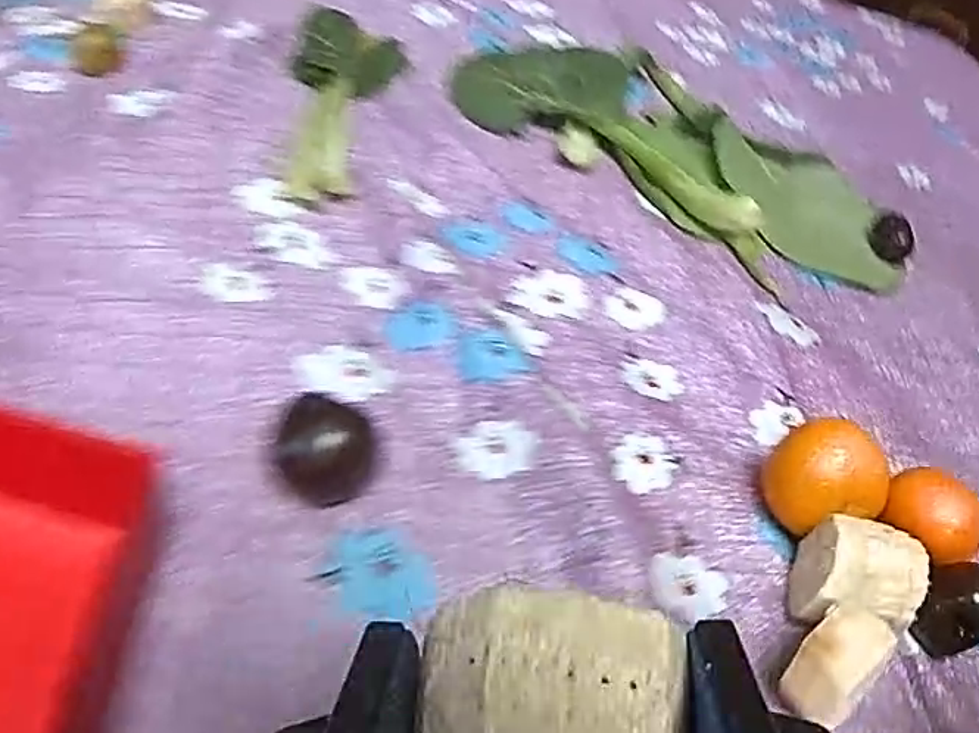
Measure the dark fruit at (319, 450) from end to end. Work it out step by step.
Physical size ≈ 2.5 cm
Opposite edges: (277, 430), (371, 474)
Apparent size = √((371 - 277)² + (474 - 430)²) = 104 px
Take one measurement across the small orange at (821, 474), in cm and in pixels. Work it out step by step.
Physical size ≈ 3.5 cm
Opposite edges: (762, 489), (885, 458)
Apparent size = √((885 - 762)² + (489 - 458)²) = 127 px
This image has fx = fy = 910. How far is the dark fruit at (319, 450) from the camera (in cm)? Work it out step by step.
Distance = focal length × physical size / apparent size = 910 × 2.5 / 104 = 21.9 cm
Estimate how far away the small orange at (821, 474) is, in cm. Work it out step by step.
Distance = focal length × physical size / apparent size = 910 × 3.5 / 127 = 25.1 cm
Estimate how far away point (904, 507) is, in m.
0.240
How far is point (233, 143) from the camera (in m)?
0.319
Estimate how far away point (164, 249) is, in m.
0.269
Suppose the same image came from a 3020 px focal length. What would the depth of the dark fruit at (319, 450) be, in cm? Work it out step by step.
Distance = focal length × physical size / apparent size = 3020 × 2.5 / 104 = 72.6 cm
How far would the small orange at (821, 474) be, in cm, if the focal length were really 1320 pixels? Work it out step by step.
Distance = focal length × physical size / apparent size = 1320 × 3.5 / 127 = 36.4 cm
